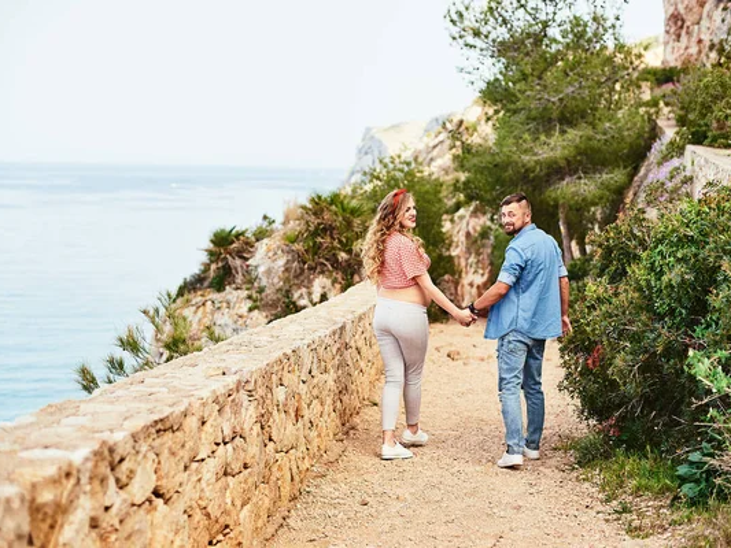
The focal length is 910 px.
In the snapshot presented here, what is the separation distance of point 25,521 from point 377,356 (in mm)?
8273

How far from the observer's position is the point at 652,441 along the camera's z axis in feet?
22.1

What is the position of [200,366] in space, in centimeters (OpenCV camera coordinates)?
(-96, 54, 534)

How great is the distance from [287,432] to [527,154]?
1445 cm

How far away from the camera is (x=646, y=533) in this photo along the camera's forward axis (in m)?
5.22

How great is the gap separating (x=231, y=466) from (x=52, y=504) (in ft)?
6.23

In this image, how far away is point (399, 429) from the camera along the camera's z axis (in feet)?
28.0

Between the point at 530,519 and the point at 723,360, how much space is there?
65.1 inches

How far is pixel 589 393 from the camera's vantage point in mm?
7179

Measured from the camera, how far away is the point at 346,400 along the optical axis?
8466mm

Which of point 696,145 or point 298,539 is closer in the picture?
point 298,539

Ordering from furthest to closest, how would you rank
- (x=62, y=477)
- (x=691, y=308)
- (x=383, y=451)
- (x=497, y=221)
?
(x=497, y=221) → (x=383, y=451) → (x=691, y=308) → (x=62, y=477)

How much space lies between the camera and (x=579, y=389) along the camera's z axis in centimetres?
736

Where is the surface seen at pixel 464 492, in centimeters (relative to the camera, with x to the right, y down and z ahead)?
(70, 155, 644)

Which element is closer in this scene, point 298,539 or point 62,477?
point 62,477

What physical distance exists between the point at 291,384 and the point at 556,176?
49.6 feet

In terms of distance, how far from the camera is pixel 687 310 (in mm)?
6031

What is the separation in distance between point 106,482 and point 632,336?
4261 mm

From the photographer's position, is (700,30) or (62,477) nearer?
(62,477)

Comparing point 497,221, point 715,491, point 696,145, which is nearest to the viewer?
point 715,491

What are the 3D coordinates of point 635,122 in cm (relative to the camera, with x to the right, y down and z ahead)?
(578, -324, 1938)

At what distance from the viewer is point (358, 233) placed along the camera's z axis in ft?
57.1

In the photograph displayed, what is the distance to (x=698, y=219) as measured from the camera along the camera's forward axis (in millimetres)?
6088
